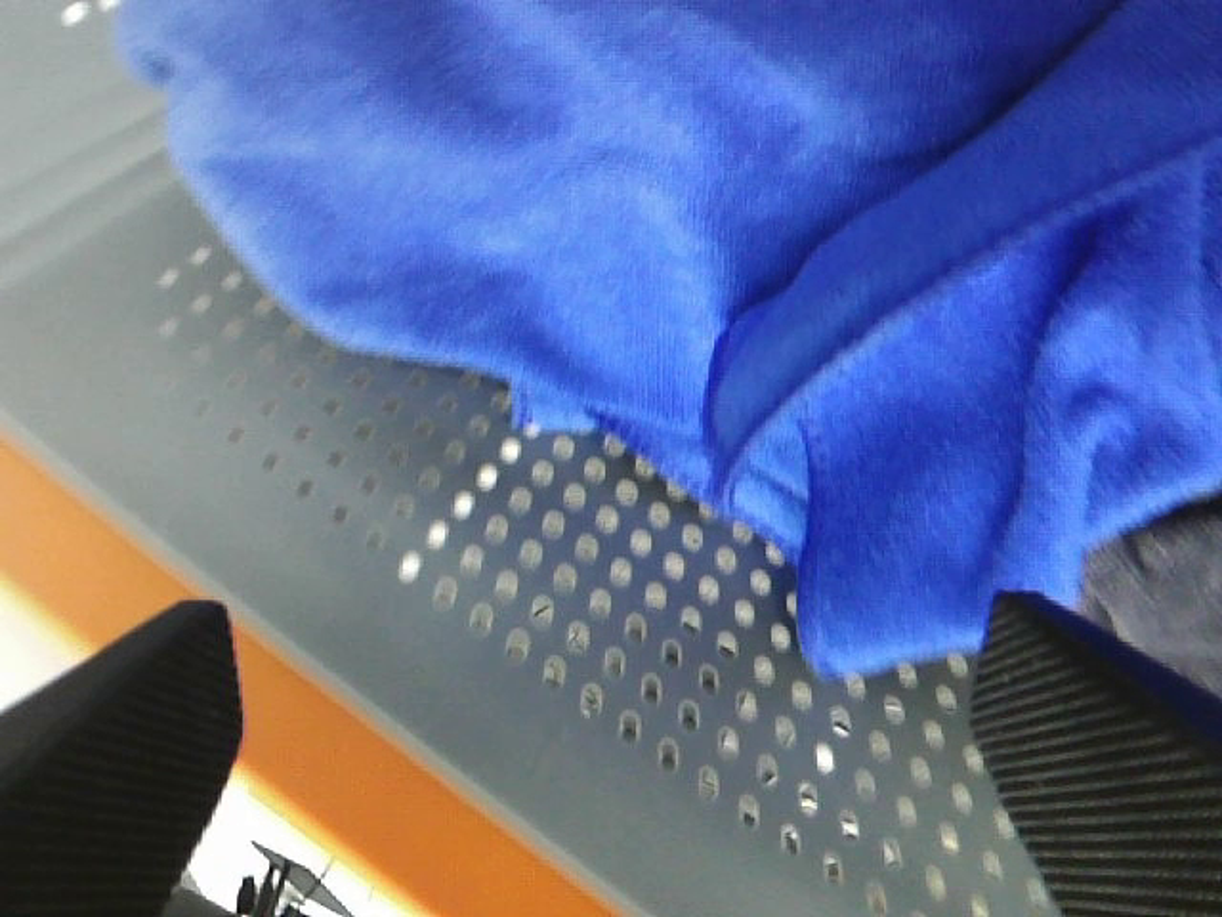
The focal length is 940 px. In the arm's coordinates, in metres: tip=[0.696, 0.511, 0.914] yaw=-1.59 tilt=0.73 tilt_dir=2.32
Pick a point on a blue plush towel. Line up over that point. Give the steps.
Blue plush towel: at (764, 247)
Where the gripper would land: (808, 376)
Error right in the picture ≈ -0.026 m
Error up in the picture ≈ -0.010 m (measured parallel to the ground, though from here the point appears above the landing spot)
Picture right, in the arm's axes = (cos(yaw), sin(yaw)) = (cos(-1.59), sin(-1.59)) = (-0.019, -1.000)
Picture up, in the arm's axes = (-sin(yaw), cos(yaw)) = (1.000, -0.019)
Move = error right × picture right + error up × picture up = -0.026 × (-0.019, -1.000) + (-0.010) × (1.000, -0.019) = (-0.010, 0.026) m
Target = tip + move = (0.696, 0.511) + (-0.010, 0.026) = (0.686, 0.537) m
Distance to move = √((-0.010)² + 0.026²) = 0.028 m
Lined up before moving (within 0.02 m)? 0.028 ≥ 0.02, so no
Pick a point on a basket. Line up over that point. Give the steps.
Basket: at (631, 648)
Where the gripper would land: (808, 376)
Error right in the picture ≈ -0.019 m
Error up in the picture ≈ -0.087 m
Picture right, in the arm's axes = (cos(yaw), sin(yaw)) = (cos(-1.59), sin(-1.59)) = (-0.019, -1.000)
Picture up, in the arm's axes = (-sin(yaw), cos(yaw)) = (1.000, -0.019)
Move = error right × picture right + error up × picture up = -0.019 × (-0.019, -1.000) + (-0.087) × (1.000, -0.019) = (-0.087, 0.021) m
Target = tip + move = (0.696, 0.511) + (-0.087, 0.021) = (0.609, 0.532) m
Distance to move = √((-0.087)² + 0.021²) = 0.089 m
Lined up before moving (within 0.02 m)? 0.089 ≥ 0.02, so no
